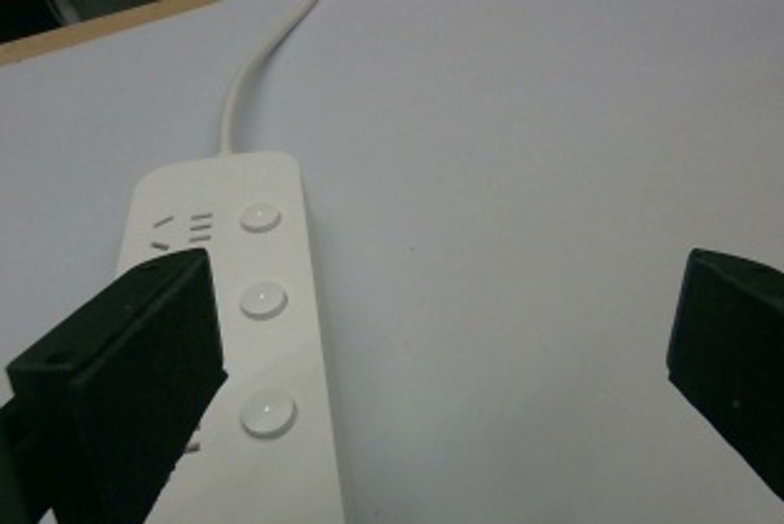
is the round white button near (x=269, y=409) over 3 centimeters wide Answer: nope
